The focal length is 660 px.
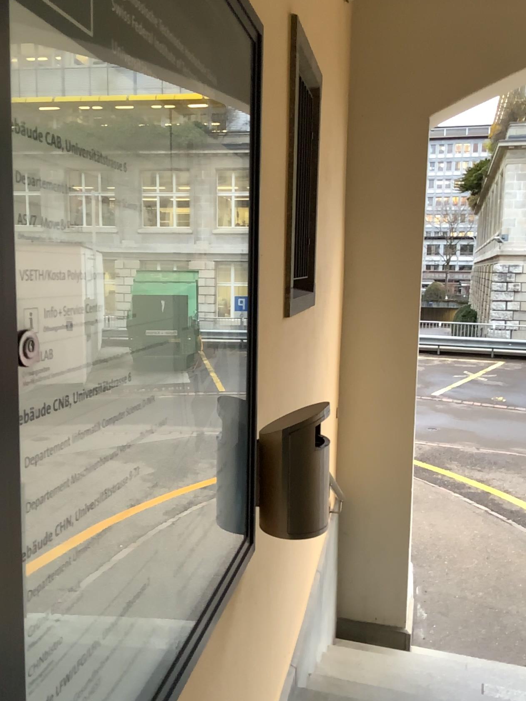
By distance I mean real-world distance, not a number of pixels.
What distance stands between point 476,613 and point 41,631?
4773 millimetres

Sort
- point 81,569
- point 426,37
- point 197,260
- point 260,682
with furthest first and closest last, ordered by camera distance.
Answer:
point 426,37 → point 260,682 → point 197,260 → point 81,569

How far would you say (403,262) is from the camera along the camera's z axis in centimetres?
395

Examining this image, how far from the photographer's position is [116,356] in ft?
2.59

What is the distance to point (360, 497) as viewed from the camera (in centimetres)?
413

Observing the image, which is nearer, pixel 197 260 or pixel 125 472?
pixel 125 472

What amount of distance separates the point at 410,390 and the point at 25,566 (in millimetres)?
3647

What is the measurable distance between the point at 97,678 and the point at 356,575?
12.1 feet

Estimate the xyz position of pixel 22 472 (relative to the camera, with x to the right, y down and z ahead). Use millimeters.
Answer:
(-218, 110, 600)

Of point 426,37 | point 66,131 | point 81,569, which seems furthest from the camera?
point 426,37

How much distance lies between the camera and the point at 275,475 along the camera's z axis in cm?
166

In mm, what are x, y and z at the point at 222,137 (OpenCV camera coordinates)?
(-74, -392, 1209)

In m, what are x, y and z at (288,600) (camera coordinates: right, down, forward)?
(0.09, 0.84, 2.25)

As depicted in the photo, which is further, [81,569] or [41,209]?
[81,569]

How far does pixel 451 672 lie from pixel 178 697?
2525 mm

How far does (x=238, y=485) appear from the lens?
1528 mm

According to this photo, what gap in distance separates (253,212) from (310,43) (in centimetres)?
112

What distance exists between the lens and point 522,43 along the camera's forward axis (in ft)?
11.8

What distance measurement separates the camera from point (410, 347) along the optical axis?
403 centimetres

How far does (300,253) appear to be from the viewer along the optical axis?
8.10ft

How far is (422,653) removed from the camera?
397cm

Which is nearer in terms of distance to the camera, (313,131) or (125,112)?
(125,112)

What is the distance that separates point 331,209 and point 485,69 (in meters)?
1.61
